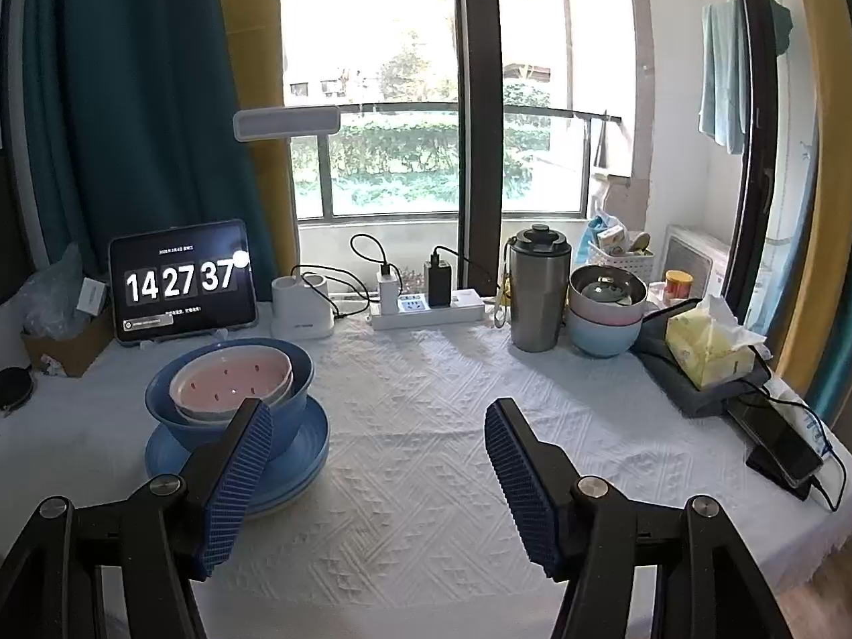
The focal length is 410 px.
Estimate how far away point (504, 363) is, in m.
0.542
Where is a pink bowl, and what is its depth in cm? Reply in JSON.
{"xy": [210, 387], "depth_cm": 39.5}
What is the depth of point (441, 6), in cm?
139.8
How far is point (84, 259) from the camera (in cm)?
64.9
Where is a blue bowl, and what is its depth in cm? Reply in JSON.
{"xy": [288, 414], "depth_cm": 32.9}
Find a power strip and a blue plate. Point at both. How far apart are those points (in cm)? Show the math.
Power strip: at (467, 306), depth ≈ 65.3 cm
Blue plate: at (288, 475), depth ≈ 34.5 cm
Difference in the image plane ≈ 26.9 cm
Depth difference = 65.3 - 34.5 = 30.8 cm
Total distance = sqrt(difference in the image plane^2 + depth difference^2) = sqrt(26.9^2 + 30.8^2) = 40.9 cm
